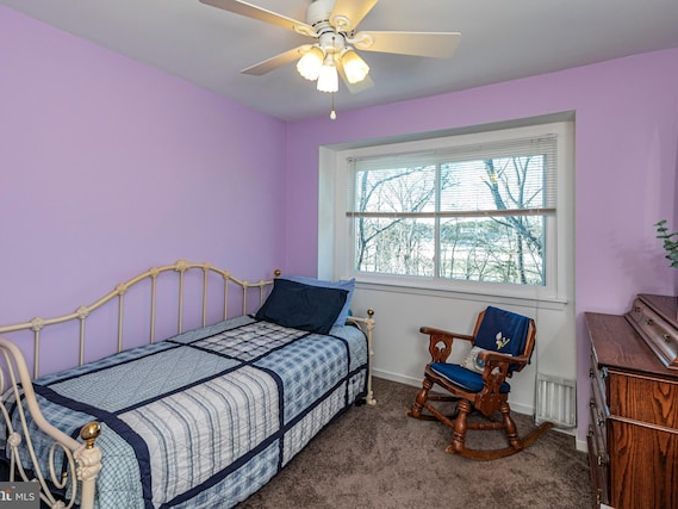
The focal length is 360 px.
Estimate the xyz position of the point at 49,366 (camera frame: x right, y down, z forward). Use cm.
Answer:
(-150, 58, 186)

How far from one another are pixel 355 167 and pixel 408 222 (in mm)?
745

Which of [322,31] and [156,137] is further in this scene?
[156,137]

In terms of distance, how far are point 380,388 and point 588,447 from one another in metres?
1.45

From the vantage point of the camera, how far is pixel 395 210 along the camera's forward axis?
10.6 feet

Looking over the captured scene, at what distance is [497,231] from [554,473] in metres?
1.60

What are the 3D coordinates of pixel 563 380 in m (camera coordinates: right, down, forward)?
(1.53, 0.86, 2.46)

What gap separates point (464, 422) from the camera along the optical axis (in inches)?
83.7

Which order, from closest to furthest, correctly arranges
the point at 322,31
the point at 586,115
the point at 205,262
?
the point at 322,31 < the point at 586,115 < the point at 205,262

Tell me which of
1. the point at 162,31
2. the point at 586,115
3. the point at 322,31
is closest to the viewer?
the point at 322,31

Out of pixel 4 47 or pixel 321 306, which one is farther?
pixel 321 306

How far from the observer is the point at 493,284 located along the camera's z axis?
281 cm

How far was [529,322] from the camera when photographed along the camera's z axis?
231 centimetres

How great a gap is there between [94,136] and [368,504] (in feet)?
7.92

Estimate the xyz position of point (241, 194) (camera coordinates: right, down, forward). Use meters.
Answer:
(-0.81, -0.49, 2.97)

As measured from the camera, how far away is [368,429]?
2.38 metres

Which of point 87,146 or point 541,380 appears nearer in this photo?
point 87,146

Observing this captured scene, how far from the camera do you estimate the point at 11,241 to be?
1.72 metres

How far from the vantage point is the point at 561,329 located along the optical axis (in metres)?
2.51

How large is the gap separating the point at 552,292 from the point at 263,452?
7.14 ft

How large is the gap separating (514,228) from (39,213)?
2977 millimetres

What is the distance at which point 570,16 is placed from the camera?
1700mm

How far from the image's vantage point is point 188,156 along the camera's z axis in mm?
2537
